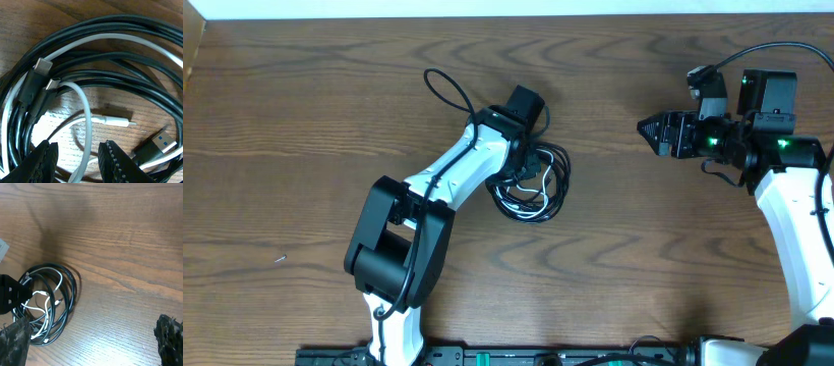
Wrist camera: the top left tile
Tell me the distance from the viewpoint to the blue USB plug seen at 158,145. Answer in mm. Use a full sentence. In camera coordinates, the blue USB plug seen at 158,145 has a depth of 130 millimeters.
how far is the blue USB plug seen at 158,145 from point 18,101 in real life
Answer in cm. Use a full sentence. The 3D distance between point 18,101 and the blue USB plug seen at 158,145 comes to 10.6 centimeters.
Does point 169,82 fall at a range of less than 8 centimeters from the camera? no
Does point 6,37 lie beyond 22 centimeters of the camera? no
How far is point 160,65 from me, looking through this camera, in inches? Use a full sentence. Point 160,65 appears at a camera distance of 4.3 inches.
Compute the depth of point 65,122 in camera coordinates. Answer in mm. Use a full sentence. Point 65,122 sits 117 millimeters from the camera.
